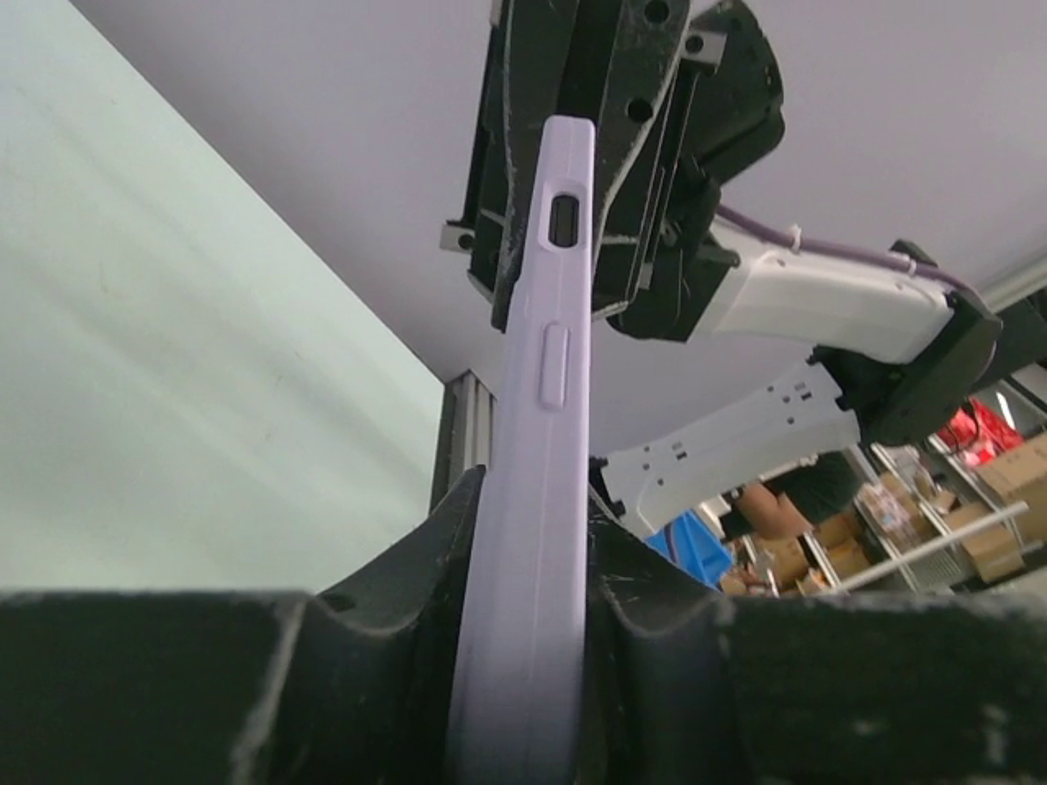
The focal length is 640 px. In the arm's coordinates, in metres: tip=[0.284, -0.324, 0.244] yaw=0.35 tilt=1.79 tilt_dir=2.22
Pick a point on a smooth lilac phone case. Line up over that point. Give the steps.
Smooth lilac phone case: pixel (539, 409)
Spot straight below the gripper: below the picture
Offset right in the picture ≈ -0.029 m
Offset up in the picture ≈ -0.037 m (as if seen from straight overhead; perspective puts the point's pixel above the landing spot)
Picture right, in the arm's axes = (cos(yaw), sin(yaw)) = (cos(0.35), sin(0.35)) = (0.939, 0.343)
Picture up, in the arm's axes = (-sin(yaw), cos(yaw)) = (-0.343, 0.939)
Move = offset right * picture right + offset up * picture up = -0.029 * (0.939, 0.343) + (-0.037) * (-0.343, 0.939) = (-0.015, -0.045) m
New position = tip + move = (0.284, -0.324) + (-0.015, -0.045) = (0.269, -0.369) m
Distance to move = sqrt((-0.015)^2 + (-0.045)^2) = 0.047 m
Lined up before the move (within 0.02 m)? 0.047 >= 0.02, so no
